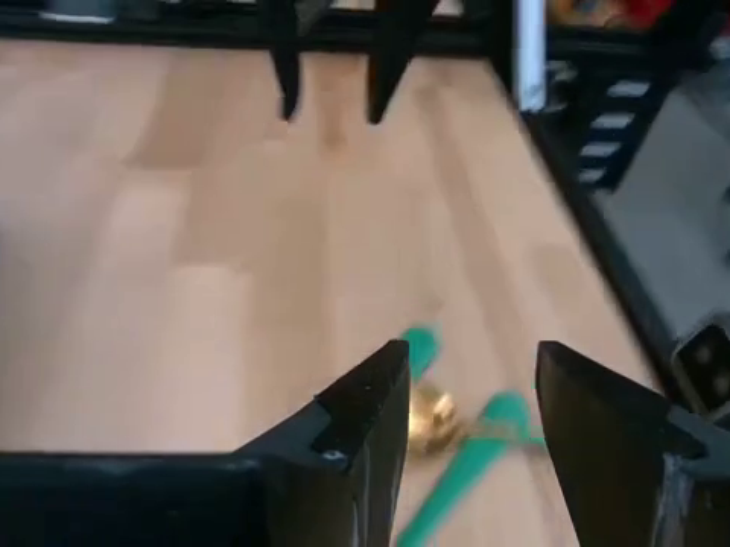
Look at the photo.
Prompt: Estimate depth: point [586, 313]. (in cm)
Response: Point [586, 313] sits about 30.6 cm away.

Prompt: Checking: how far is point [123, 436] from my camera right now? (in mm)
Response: Its depth is about 244 mm.

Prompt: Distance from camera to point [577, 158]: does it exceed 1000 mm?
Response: No

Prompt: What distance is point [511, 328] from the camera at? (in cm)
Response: About 29.5 cm from the camera.

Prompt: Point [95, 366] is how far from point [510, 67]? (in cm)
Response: About 45.7 cm, straight-line.

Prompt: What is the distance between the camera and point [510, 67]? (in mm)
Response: It's roughly 502 mm from the lens.

